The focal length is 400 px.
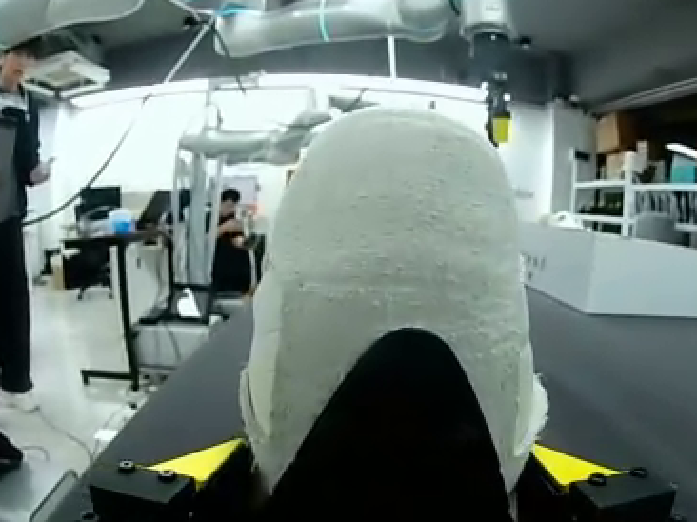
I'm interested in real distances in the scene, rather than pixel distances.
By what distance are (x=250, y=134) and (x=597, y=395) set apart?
1.857m

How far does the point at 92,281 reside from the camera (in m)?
3.839

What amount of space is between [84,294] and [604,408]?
4.754m

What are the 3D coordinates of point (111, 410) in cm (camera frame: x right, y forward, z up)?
(-110.8, 152.9, -64.2)

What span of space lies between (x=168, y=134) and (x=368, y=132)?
5.352m

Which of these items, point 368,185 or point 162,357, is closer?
point 368,185

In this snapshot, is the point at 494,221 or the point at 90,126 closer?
the point at 494,221

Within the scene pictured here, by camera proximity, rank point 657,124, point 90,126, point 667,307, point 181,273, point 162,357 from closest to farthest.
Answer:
point 667,307 < point 162,357 < point 181,273 < point 657,124 < point 90,126

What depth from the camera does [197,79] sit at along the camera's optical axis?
4410 mm

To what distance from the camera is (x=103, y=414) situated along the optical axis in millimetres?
1487

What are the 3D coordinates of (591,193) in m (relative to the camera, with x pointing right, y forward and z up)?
(2.962, 4.306, 0.919)

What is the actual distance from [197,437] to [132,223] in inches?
75.32

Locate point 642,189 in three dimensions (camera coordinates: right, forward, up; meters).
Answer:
(2.792, 3.099, 0.783)

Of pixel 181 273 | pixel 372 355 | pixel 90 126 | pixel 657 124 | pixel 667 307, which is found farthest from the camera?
pixel 90 126

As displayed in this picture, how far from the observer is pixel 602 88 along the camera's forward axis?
12.657 ft

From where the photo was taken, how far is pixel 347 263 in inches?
3.25

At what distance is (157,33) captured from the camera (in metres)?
4.173

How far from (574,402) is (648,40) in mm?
4633

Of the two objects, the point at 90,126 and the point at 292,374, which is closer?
the point at 292,374

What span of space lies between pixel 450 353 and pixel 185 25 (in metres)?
5.466

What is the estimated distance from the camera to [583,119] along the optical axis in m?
4.407

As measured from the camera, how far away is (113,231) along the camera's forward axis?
1698 millimetres

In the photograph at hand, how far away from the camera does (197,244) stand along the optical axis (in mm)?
2039
